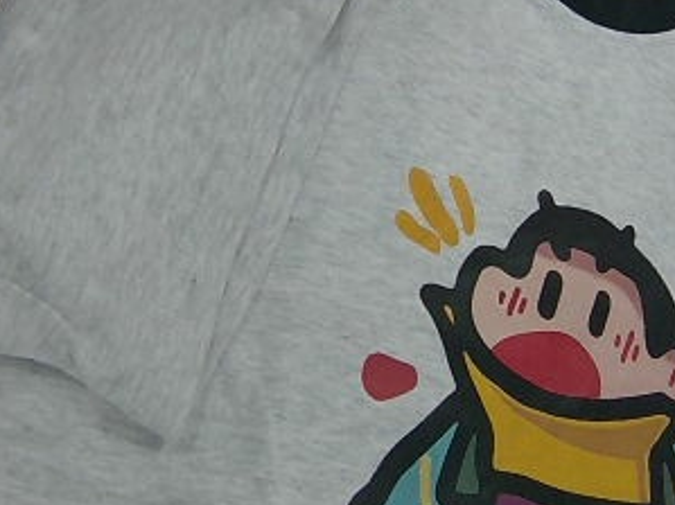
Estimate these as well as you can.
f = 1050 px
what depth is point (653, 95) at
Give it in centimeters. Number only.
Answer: 47.6
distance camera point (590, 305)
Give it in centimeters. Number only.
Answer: 42.9
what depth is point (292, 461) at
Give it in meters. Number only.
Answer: 0.342
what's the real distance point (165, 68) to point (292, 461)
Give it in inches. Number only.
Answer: 5.2
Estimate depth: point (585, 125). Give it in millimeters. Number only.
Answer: 447
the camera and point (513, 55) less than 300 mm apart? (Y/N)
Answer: N
